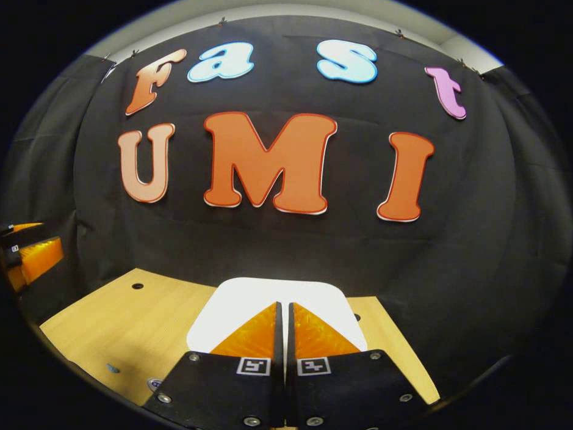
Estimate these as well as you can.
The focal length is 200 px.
- How far from the camera would you say the point at (403, 122) is? [meters] Just the number.
= 0.412
- Does the point at (163, 143) fall at a range of less than 0.2 m from the camera? Answer yes or no.
= no
- Find the distance between the point at (163, 143) and the point at (426, 230). [meters] Just the number.
= 0.903
